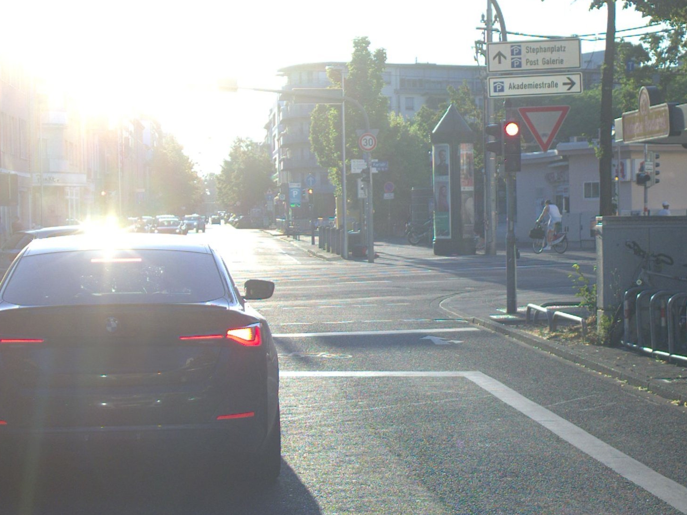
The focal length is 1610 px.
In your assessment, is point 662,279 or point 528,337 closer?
point 662,279

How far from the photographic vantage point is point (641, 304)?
17.7 metres

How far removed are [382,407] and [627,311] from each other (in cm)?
625

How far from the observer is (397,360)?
1781 cm

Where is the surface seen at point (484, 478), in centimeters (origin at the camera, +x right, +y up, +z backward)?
(84, -131, -963)

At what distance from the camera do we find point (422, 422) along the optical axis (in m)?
12.3

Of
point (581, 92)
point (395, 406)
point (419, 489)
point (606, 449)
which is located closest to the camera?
point (419, 489)

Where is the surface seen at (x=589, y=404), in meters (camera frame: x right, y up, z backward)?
(2.08, -1.24, -13.64)

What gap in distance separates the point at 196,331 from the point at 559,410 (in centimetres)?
543

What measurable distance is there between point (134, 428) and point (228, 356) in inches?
25.5

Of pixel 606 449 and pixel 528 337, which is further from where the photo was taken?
pixel 528 337

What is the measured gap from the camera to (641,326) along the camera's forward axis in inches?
696

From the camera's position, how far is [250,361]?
8.48 m

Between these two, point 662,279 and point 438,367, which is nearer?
point 438,367

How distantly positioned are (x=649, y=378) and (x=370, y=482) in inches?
251

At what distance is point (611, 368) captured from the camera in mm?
16734

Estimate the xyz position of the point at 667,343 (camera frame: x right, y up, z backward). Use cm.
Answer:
(336, -88, -1670)

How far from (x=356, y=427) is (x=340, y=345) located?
24.4 feet

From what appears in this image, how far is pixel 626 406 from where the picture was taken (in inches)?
528

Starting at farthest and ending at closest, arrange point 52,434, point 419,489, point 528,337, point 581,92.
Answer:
1. point 581,92
2. point 528,337
3. point 419,489
4. point 52,434

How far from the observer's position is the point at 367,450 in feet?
35.4

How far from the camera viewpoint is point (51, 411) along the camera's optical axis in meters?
8.29

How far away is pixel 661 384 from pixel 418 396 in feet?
7.65
